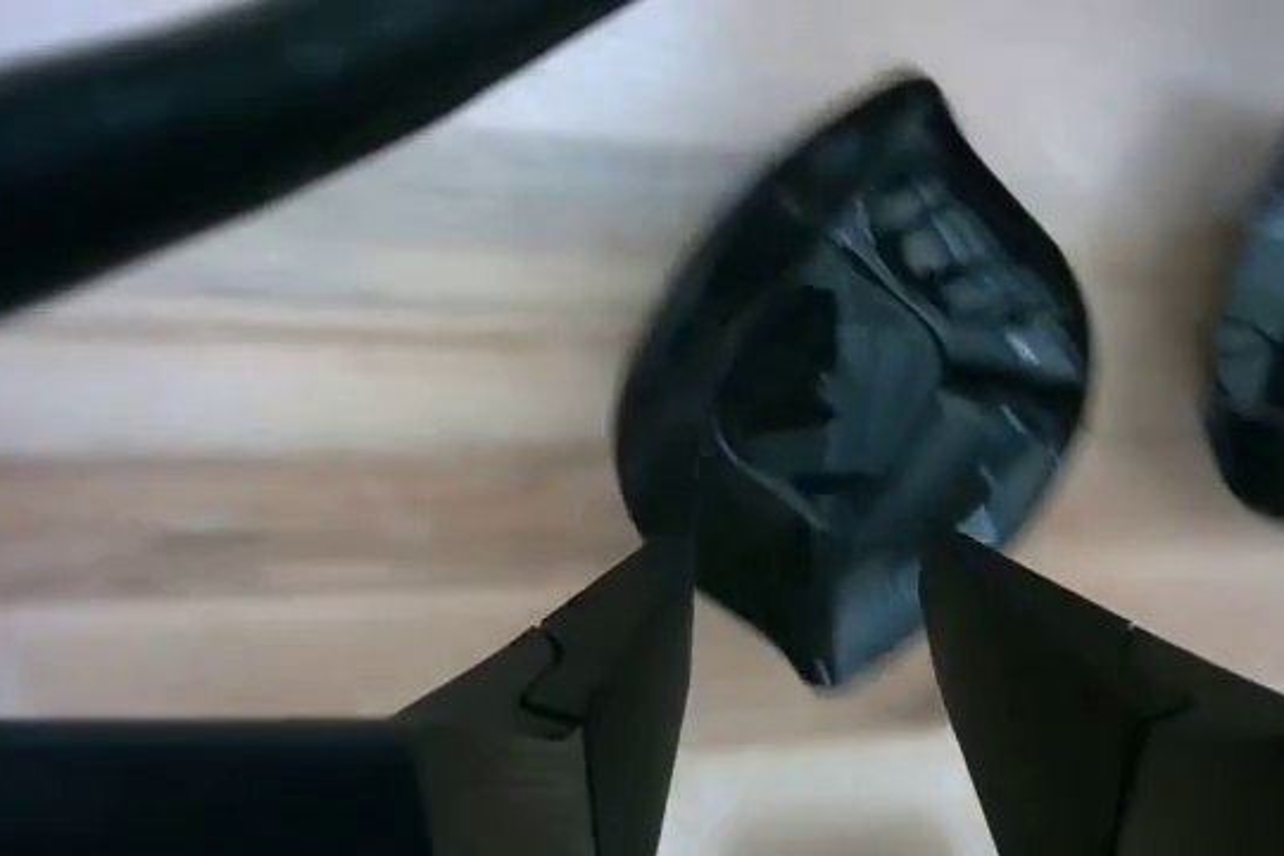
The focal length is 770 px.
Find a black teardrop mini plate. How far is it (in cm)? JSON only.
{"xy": [857, 391], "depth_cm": 13.7}
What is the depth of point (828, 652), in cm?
14.5
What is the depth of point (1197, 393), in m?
0.18
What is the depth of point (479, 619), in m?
0.16
